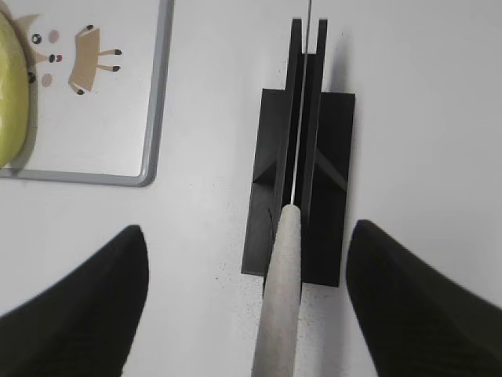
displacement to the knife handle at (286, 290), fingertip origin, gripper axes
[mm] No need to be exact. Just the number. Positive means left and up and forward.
-18, -47, 37
